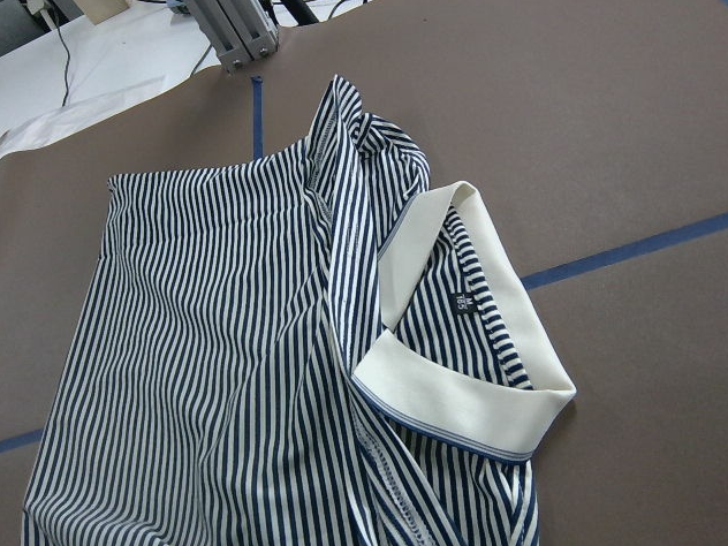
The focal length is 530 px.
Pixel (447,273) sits 33.9 centimeters from the camera.
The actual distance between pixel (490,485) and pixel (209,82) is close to 52.8 centimeters.
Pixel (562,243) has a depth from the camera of 33.5 centimeters.
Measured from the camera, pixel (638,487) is 25.0 centimeters away.
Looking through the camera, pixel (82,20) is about 118.8 centimeters away.
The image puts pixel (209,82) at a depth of 60.8 centimeters.
